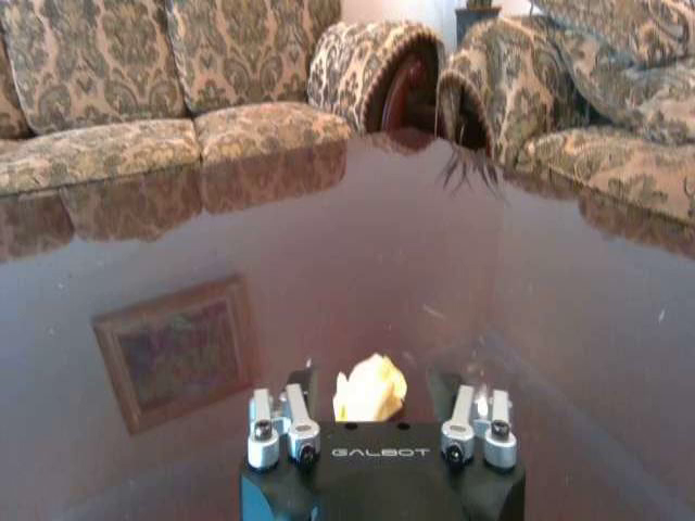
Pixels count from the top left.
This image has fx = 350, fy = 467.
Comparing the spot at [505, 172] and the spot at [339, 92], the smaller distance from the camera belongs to the spot at [505, 172].
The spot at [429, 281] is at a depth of 35.3 centimetres.
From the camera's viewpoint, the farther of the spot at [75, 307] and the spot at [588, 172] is the spot at [588, 172].
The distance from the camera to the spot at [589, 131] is 92.9 centimetres.
